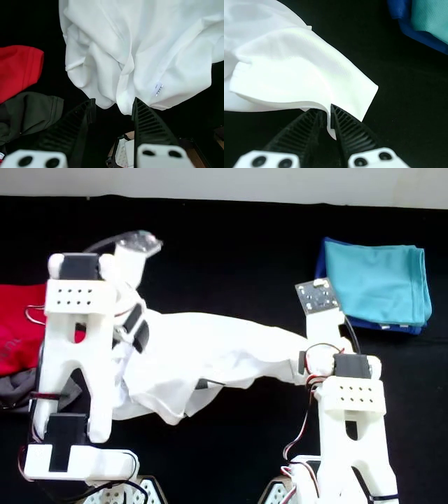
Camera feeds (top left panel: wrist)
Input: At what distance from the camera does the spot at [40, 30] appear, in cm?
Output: 22.6 cm
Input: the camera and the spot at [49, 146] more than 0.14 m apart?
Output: no
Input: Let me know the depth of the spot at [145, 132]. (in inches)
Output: 3.7 in
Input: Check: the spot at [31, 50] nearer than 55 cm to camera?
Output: yes
